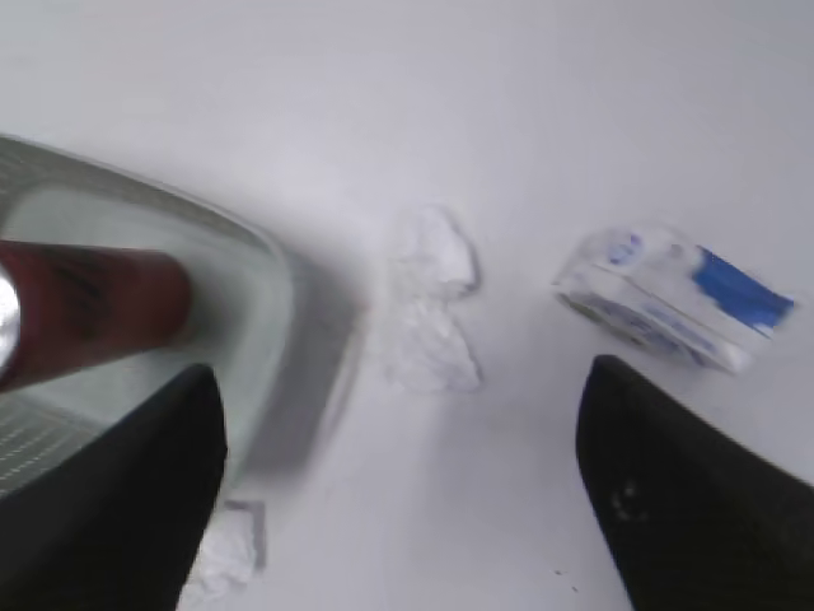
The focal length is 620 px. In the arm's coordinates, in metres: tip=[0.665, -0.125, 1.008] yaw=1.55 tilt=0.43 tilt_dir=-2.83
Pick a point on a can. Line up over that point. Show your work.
Can: at (89, 313)
Spot straight below the gripper: (454, 321)
Offset right in the picture ≈ -0.136 m
Offset up in the picture ≈ 0.011 m
Picture right, in the arm's axes = (cos(yaw), sin(yaw)) = (cos(1.55), sin(1.55)) = (0.021, 1.000)
Picture up, in the arm's axes = (-sin(yaw), cos(yaw)) = (-1.000, 0.021)
Move = offset right × picture right + offset up × picture up = -0.136 × (0.021, 1.000) + 0.011 × (-1.000, 0.021) = (-0.014, -0.136) m
Target = tip + move = (0.665, -0.125) + (-0.014, -0.136) = (0.651, -0.261) m
Length of the move = √((-0.014)² + (-0.136)²) = 0.137 m
Already lined up (within 0.02 m)? 0.137 ≥ 0.02, so no
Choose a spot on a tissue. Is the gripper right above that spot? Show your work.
Tissue: at (430, 306)
Spot straight below the gripper: (454, 321)
Offset right in the picture ≈ -0.012 m
Offset up in the picture ≈ 0.009 m
Picture right, in the arm's axes = (cos(yaw), sin(yaw)) = (cos(1.55), sin(1.55)) = (0.021, 1.000)
Picture up, in the arm's axes = (-sin(yaw), cos(yaw)) = (-1.000, 0.021)
Move = offset right × picture right + offset up × picture up = -0.012 × (0.021, 1.000) + 0.009 × (-1.000, 0.021) = (-0.009, -0.012) m
Target = tip + move = (0.665, -0.125) + (-0.009, -0.012) = (0.656, -0.137) m
Length of the move = √((-0.009)² + (-0.012)²) = 0.015 m
Lined up (within 0.02 m)? 0.015 < 0.02, so yes
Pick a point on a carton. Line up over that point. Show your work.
Carton: at (674, 299)
Spot straight below the gripper: (454, 321)
Offset right in the picture ≈ 0.087 m
Offset up in the picture ≈ 0.016 m
Picture right, in the arm's axes = (cos(yaw), sin(yaw)) = (cos(1.55), sin(1.55)) = (0.021, 1.000)
Picture up, in the arm's axes = (-sin(yaw), cos(yaw)) = (-1.000, 0.021)
Move = offset right × picture right + offset up × picture up = 0.087 × (0.021, 1.000) + 0.016 × (-1.000, 0.021) = (-0.014, 0.087) m
Target = tip + move = (0.665, -0.125) + (-0.014, 0.087) = (0.651, -0.038) m
Length of the move = √((-0.014)² + 0.087²) = 0.088 m
Already lined up (within 0.02 m)? 0.088 ≥ 0.02, so no
